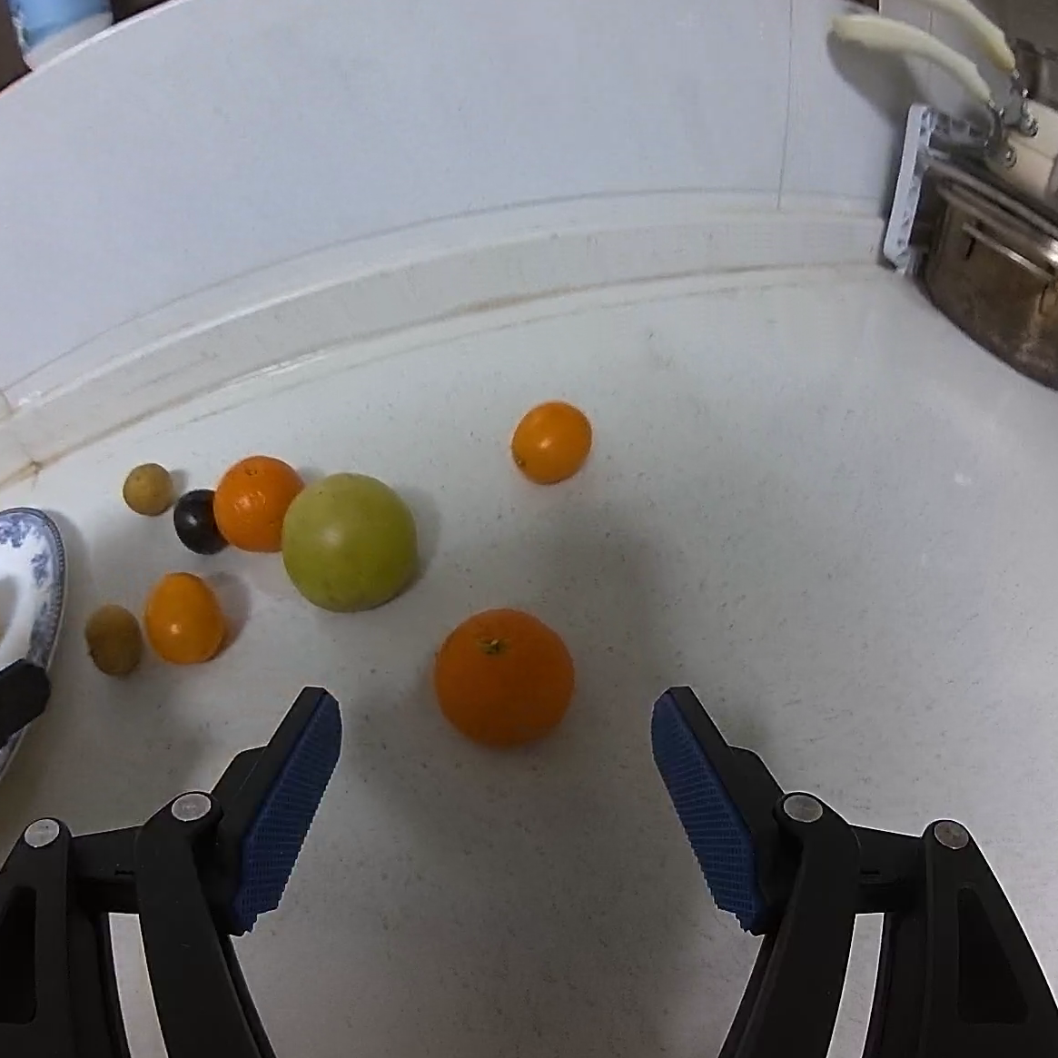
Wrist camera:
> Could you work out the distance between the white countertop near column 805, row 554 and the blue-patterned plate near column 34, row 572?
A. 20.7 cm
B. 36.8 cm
B
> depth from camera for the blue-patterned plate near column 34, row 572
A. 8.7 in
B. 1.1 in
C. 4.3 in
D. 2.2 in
A
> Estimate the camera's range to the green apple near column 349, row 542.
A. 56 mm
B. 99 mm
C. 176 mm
C
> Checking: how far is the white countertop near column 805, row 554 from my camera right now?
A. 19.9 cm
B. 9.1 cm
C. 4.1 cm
A
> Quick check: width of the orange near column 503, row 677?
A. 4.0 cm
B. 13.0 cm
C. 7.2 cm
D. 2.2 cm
A
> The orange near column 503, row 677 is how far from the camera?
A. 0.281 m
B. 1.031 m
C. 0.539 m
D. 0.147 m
D
